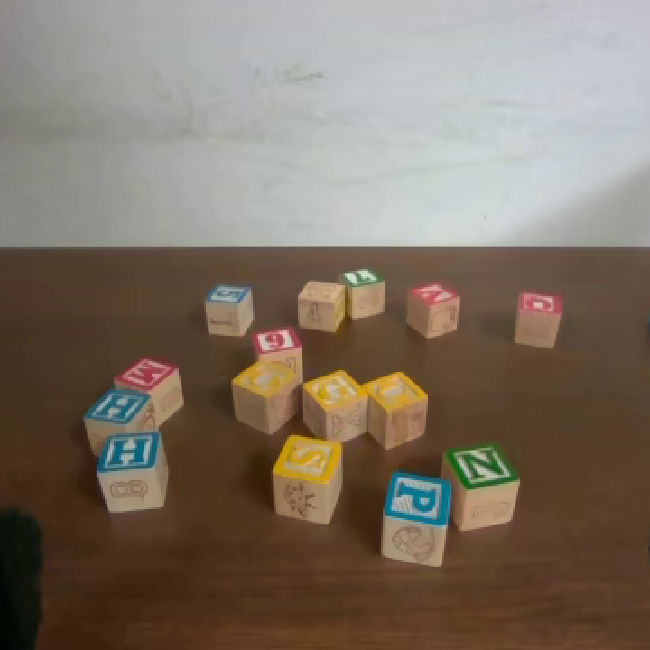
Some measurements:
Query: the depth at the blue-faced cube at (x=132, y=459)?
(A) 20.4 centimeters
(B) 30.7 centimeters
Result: (B)
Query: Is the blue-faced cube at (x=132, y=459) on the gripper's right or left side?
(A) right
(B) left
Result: (B)
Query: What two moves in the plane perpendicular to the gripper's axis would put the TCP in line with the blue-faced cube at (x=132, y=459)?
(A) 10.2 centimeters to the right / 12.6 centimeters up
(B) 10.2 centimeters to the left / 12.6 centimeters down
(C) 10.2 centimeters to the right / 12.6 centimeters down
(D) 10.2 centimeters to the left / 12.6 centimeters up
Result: (B)
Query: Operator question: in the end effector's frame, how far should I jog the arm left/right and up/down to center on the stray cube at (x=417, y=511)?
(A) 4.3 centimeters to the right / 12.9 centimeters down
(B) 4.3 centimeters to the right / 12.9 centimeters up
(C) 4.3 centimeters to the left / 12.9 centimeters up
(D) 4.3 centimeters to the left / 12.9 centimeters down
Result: (A)
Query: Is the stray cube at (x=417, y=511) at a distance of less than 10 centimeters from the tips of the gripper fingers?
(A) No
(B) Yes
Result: (A)
